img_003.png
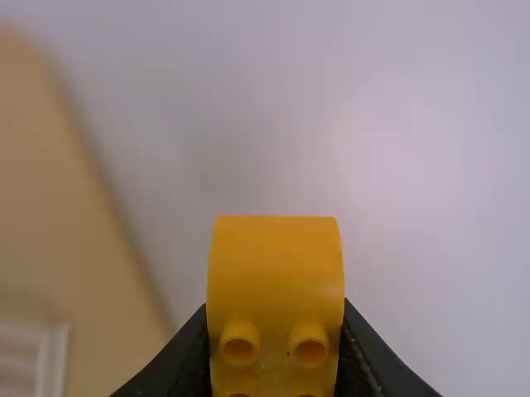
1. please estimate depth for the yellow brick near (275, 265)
About 7.8 cm.
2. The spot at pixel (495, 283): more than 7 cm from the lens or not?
Yes.
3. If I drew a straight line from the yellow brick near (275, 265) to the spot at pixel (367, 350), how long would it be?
About 2.7 cm.
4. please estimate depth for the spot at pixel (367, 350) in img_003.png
About 6.4 cm.
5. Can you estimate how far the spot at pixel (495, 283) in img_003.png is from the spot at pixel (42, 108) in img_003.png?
About 23.3 cm.
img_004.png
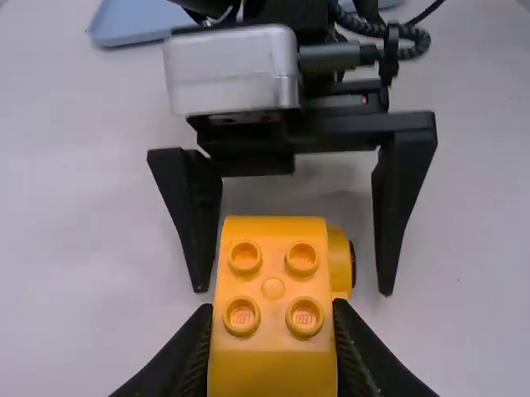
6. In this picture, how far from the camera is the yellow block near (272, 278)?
About 9.1 cm.
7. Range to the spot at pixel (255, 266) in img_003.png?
About 7.7 cm.
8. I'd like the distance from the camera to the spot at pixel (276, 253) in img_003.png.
About 7.9 cm.
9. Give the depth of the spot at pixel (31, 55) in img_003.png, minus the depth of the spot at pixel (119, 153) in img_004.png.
-13.0 cm.
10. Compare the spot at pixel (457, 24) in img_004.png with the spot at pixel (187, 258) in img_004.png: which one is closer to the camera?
The spot at pixel (187, 258) in img_004.png.
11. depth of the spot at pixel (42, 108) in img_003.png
About 14.7 cm.
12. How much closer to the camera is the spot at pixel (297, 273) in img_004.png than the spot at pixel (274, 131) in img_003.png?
6.0 cm.
